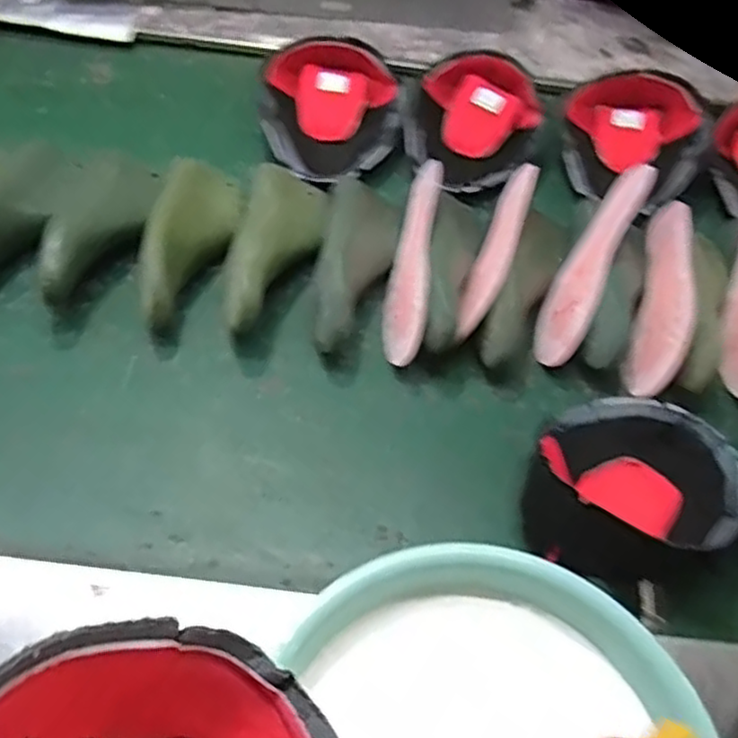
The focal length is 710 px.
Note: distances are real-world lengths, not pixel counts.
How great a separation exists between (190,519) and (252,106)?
0.587 m

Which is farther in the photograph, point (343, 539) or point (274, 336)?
point (274, 336)

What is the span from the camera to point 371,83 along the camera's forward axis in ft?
3.122

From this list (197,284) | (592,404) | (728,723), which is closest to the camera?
(728,723)

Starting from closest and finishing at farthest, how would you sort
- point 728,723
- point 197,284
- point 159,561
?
1. point 728,723
2. point 159,561
3. point 197,284

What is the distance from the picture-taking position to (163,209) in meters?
0.778

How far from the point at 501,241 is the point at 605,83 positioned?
38.5 cm

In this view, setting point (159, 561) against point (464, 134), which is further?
point (464, 134)

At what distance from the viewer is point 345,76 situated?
94.9 centimetres

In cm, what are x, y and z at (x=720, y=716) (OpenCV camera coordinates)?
(28.1, 27.8, 56.4)

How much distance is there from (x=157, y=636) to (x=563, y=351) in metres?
0.558

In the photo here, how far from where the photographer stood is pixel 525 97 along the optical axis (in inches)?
37.05

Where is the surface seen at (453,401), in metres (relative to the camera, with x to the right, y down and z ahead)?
(0.089, 0.035, 0.744)

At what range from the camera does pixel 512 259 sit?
74.8cm

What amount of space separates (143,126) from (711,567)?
856 mm

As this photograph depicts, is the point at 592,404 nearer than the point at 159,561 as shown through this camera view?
No

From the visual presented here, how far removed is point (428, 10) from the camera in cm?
106.7

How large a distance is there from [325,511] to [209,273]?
0.333 metres

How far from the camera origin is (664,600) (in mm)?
646

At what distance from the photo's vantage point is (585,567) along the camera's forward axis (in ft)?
2.099

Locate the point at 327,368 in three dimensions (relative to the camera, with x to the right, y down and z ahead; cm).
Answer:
(-4.5, 0.0, 76.5)

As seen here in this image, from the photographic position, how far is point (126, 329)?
0.766 meters

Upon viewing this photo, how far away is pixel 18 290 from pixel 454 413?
1.632ft
